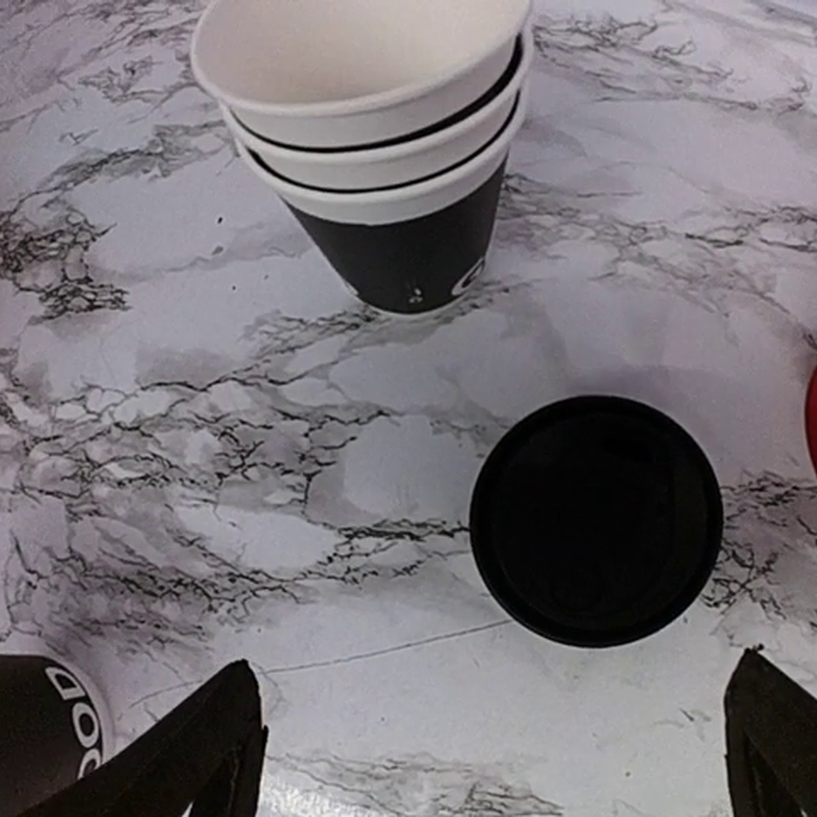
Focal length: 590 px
Question: If the image were rotated 90 degrees counterclockwise, would the round black lid at (594, 501) be below or above the top cup at (310, 72)?
Answer: above

Question: Which is nearer to bumping into the bottom border of the picture: the top cup at (310, 72) or the round black lid at (594, 501)?
Answer: the round black lid

Question: If a depth map placed the round black lid at (594, 501) at the distance where the top cup at (310, 72) really is, would the mapped distance for the round black lid at (594, 501) be too low or too high?
Answer: too low

Question: Moving from the round black lid at (594, 501) to the small black paper cup at (405, 245), does the horizontal pixel coordinate increase?
Answer: no

Question: Which sideways direction, right or left, would bring the gripper nearer to the top cup at (310, 72) as the camera sees it?
Answer: left

